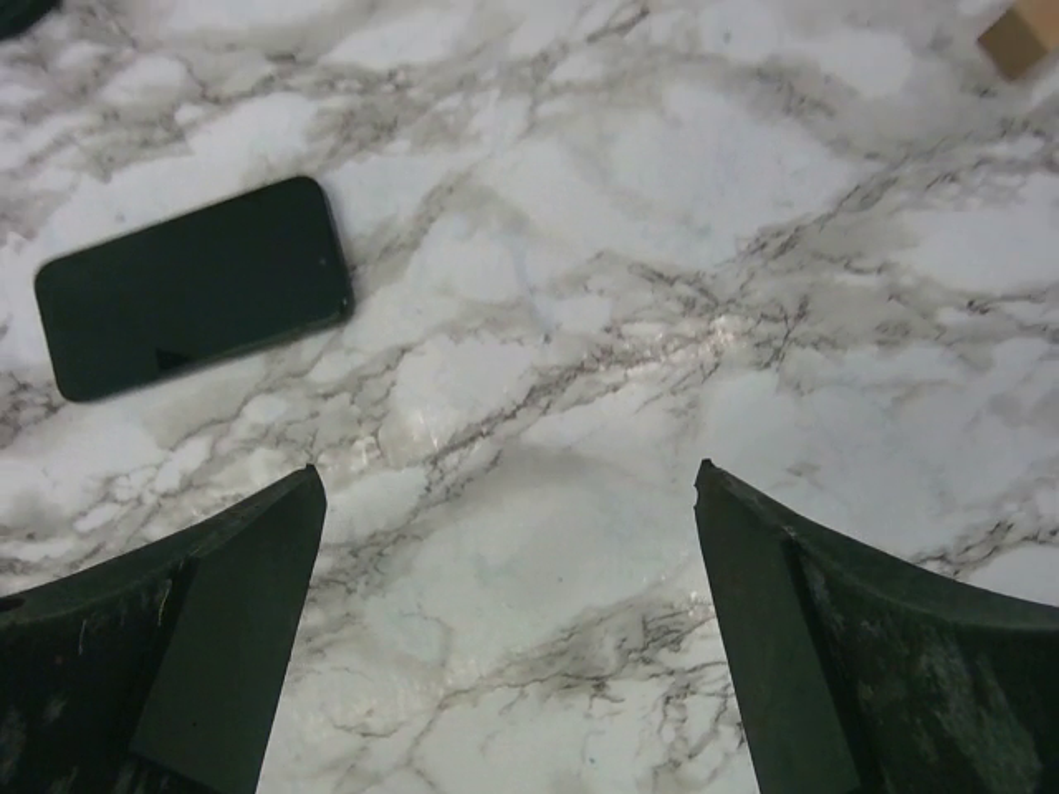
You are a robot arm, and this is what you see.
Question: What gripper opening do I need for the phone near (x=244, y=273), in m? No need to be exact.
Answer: 0.07 meters

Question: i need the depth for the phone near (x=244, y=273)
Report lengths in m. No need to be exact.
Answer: 0.29 meters

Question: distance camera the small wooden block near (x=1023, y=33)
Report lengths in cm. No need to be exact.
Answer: 26 centimeters

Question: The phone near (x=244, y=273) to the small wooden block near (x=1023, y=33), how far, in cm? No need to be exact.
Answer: 35 centimeters

